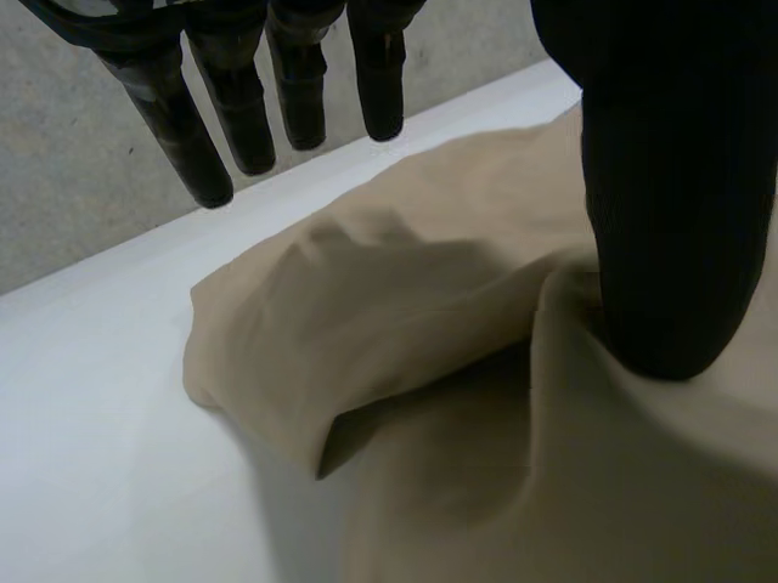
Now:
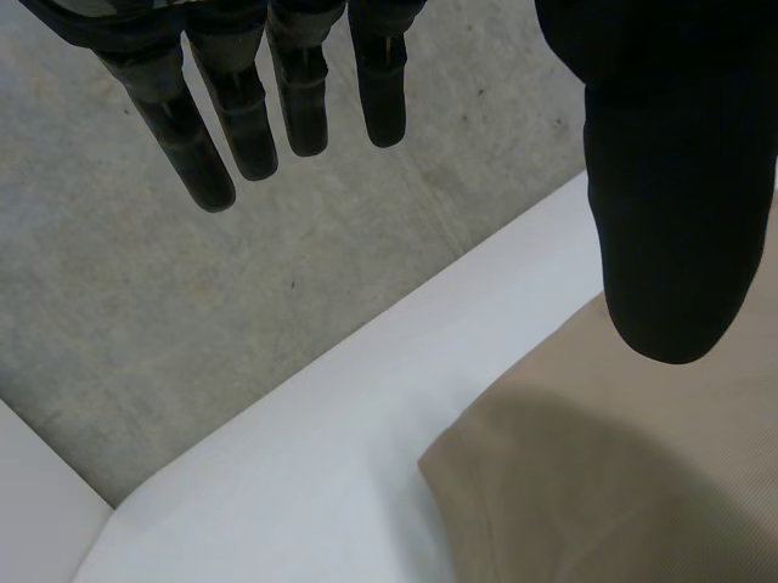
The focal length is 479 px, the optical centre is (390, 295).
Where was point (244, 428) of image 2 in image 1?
[56, 282]
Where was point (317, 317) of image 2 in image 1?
[154, 189]
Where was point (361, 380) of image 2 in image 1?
[180, 246]
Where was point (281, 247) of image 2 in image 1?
[122, 107]
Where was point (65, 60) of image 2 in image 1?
out of view
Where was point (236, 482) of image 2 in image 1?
[32, 320]
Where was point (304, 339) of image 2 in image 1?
[137, 209]
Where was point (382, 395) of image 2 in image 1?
[193, 256]
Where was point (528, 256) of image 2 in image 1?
[357, 164]
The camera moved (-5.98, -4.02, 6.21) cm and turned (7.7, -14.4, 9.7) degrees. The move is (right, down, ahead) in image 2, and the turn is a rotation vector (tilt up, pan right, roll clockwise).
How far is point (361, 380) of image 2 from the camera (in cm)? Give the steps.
Match in image 1: (180, 246)
Lens distortion: small
Corrected for the turn = (180, 246) rotated by (-7.7, 14.4, -9.7) degrees = (312, 335)
Shift in x = 312 - 361 = -49 px
Pixels from centre = 312 - 390 = -78 px
Depth = (focal length * move right - pixels from centre * move ahead) / shift = (479 * (-5.98) - (-78) * 6.21) / (-49) = (-2864.42 - (-484.38)) / (-49) = -2380.04 / (-49) = 48.6 cm
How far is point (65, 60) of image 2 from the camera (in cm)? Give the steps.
Match in image 1: out of view, so can't triangulate
Depth by eye ≈ 52.6 cm
